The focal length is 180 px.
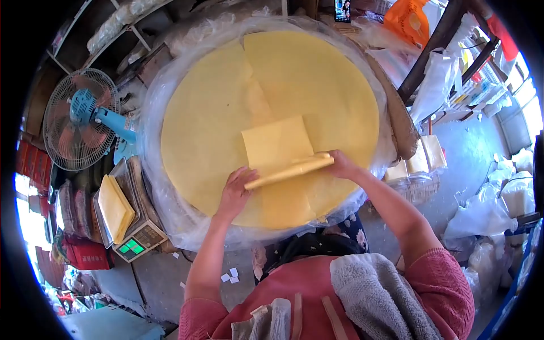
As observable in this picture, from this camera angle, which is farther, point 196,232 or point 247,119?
point 247,119

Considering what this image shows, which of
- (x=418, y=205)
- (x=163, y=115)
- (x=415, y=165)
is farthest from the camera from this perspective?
(x=418, y=205)

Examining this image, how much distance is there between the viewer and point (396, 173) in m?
0.751

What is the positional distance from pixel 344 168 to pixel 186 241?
1.554 ft

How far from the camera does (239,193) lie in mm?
424

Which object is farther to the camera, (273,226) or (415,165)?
(415,165)

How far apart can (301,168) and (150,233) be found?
527 millimetres

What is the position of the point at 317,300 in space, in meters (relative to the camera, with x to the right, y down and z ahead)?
(0.057, 0.205, 0.223)

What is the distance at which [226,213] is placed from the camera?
1.314ft

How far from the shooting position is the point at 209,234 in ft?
1.214

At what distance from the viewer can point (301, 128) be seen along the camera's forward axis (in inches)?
20.14

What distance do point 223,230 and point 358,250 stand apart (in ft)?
1.156

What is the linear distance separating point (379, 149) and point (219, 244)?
0.516m

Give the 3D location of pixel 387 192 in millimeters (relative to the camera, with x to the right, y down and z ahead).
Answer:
(235, 43, 338)

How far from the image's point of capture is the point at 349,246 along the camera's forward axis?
1.346 feet

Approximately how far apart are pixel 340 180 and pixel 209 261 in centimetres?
40.4

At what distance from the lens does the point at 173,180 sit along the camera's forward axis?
0.506 meters

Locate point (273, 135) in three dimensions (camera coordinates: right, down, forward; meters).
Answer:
(-0.026, -0.113, 0.521)

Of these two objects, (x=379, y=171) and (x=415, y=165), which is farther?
(x=415, y=165)

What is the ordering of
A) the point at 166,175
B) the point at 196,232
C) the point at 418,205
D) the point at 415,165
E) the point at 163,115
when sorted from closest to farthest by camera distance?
the point at 196,232
the point at 166,175
the point at 163,115
the point at 415,165
the point at 418,205

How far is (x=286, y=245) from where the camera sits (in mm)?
500

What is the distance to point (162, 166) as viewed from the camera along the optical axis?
1.681ft

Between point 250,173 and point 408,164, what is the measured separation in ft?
2.735
